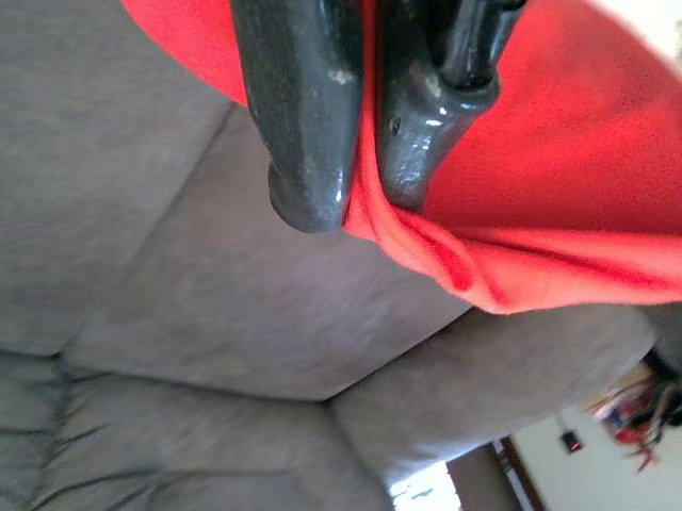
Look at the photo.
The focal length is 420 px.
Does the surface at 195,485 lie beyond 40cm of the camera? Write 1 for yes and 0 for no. 1
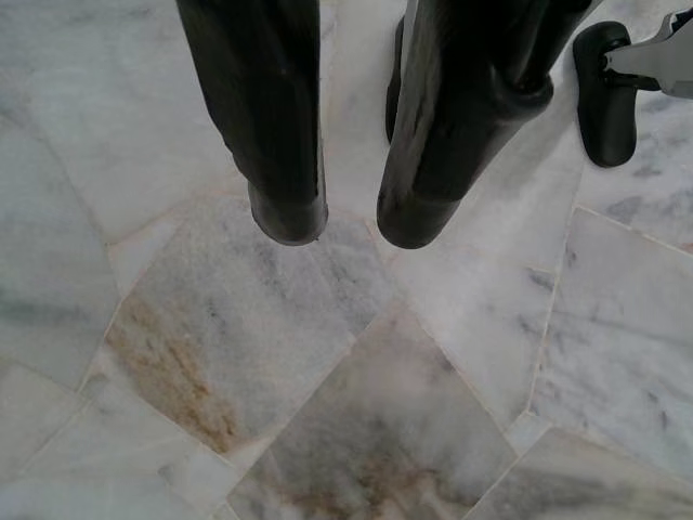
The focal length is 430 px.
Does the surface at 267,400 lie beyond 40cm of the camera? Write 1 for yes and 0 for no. 1
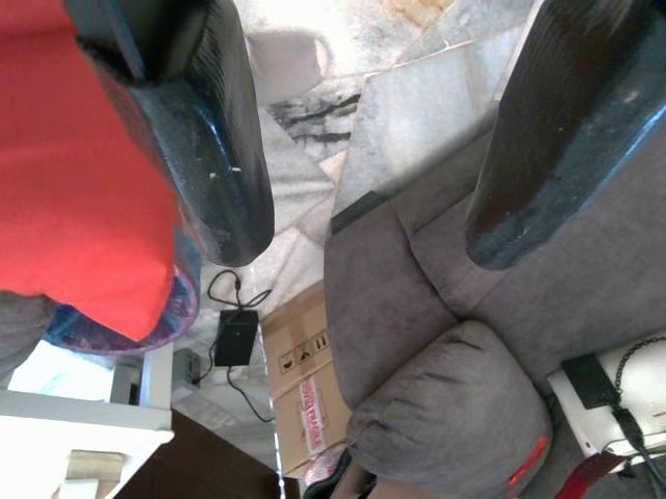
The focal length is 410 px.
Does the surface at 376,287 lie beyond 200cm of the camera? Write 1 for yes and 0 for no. 0
